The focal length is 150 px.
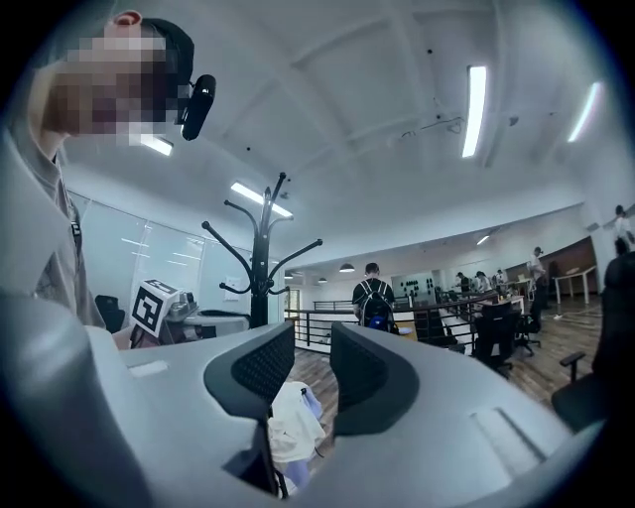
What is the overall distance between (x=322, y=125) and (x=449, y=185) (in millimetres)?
2618

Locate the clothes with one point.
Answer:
(294, 422)

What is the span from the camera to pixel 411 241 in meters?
2.478

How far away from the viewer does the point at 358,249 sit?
3.035 meters

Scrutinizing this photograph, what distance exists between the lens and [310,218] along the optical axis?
3876 mm

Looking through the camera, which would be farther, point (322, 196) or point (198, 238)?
point (322, 196)

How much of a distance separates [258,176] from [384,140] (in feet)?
7.789

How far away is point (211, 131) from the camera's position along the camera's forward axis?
1.690 m

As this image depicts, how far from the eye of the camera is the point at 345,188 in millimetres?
3166

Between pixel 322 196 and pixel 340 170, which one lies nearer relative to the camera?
pixel 340 170

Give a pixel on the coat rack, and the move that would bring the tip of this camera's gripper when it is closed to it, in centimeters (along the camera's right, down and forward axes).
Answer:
(260,277), offset (-16.2, 3.4, 33.6)

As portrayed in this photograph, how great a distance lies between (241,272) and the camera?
2980mm

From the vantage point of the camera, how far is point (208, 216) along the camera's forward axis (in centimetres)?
259.5

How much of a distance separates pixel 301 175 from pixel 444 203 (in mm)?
2855

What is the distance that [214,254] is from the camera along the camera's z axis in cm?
257.1

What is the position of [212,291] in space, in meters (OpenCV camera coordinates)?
(-1.877, 0.772, 2.384)

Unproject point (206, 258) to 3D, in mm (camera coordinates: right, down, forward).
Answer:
(-2013, 173, 2429)

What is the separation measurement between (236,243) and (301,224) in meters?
1.727
